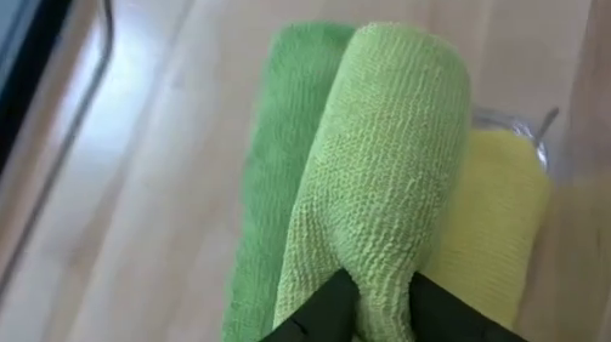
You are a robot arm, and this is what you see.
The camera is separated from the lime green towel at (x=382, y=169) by 3.9 in.
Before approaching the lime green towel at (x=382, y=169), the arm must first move 0.1 in to the left and 1.3 in up.
